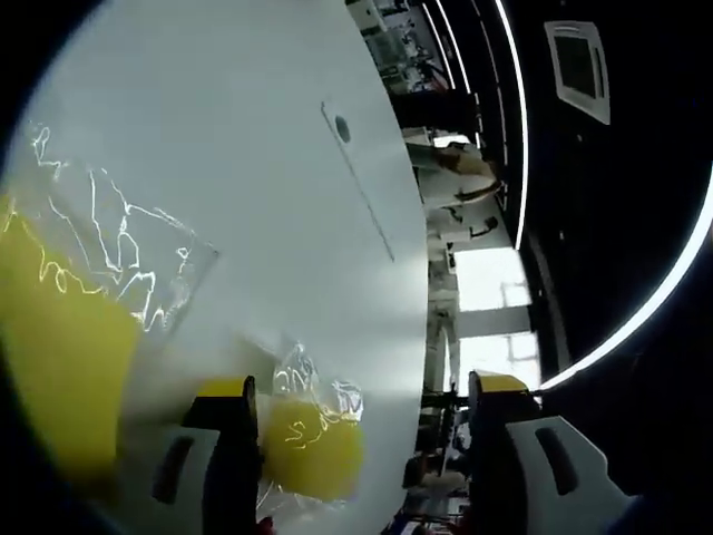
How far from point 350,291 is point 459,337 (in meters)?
4.98

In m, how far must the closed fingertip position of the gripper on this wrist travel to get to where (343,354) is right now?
0.11

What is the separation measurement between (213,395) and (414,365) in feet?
1.90

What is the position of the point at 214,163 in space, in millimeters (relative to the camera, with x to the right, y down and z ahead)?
(-85, -60, 108)

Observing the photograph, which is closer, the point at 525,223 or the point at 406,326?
the point at 406,326

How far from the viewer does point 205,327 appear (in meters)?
0.10

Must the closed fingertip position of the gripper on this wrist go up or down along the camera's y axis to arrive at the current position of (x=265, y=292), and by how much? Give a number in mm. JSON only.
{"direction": "up", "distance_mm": 34}

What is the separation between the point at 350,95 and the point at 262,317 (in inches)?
14.99

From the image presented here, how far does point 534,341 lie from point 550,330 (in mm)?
829

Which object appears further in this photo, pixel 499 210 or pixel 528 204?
pixel 499 210

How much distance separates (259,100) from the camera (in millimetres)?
139

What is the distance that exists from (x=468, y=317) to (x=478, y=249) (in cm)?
184.0

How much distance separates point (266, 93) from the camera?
5.76 inches

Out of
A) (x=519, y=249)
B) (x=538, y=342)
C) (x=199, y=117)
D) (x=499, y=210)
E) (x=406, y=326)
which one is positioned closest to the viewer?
(x=199, y=117)

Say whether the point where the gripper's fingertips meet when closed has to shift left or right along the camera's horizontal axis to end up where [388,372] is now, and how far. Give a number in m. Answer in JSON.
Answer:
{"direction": "right", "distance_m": 0.048}

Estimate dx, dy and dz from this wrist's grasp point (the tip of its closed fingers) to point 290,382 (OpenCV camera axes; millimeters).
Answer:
(-48, 32, 25)

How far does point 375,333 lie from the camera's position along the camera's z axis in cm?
32.4

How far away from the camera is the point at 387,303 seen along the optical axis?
385 mm

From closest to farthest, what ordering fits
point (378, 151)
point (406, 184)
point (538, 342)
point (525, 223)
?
1. point (378, 151)
2. point (406, 184)
3. point (538, 342)
4. point (525, 223)

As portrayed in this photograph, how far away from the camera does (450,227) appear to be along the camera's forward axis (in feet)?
10.67

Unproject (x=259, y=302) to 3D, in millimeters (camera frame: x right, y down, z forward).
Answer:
(-64, 22, 137)

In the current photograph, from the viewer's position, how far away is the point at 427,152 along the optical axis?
175.2 centimetres

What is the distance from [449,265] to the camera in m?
4.75

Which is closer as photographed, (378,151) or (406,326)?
(378,151)

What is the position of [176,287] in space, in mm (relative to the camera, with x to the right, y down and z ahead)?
(-87, 9, 86)

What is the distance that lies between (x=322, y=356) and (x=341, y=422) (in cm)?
7.0

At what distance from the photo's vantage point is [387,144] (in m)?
0.53
